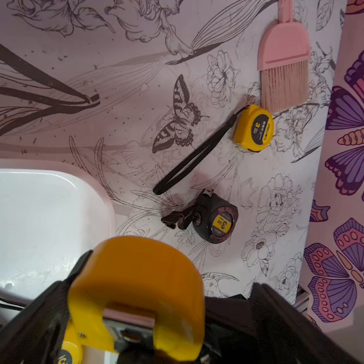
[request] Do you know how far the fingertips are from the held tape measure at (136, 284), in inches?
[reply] 1.1
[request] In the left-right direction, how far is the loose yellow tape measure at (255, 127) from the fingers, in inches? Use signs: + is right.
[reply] +4.9
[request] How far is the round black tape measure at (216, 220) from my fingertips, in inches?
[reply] 7.1
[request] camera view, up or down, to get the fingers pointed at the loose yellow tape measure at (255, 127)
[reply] up
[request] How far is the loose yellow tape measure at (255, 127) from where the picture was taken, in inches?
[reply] 10.8
